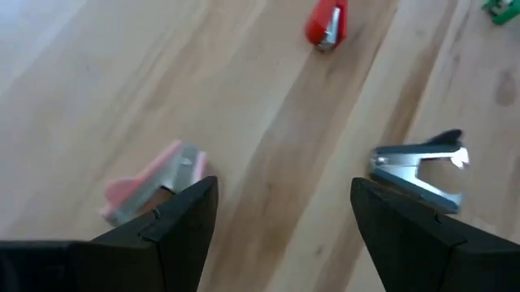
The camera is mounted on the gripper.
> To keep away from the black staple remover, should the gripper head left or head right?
left
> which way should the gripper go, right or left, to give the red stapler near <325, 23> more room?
left
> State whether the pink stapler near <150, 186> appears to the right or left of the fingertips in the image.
left
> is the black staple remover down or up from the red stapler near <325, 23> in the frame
down
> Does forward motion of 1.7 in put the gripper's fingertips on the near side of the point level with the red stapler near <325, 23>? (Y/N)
Y
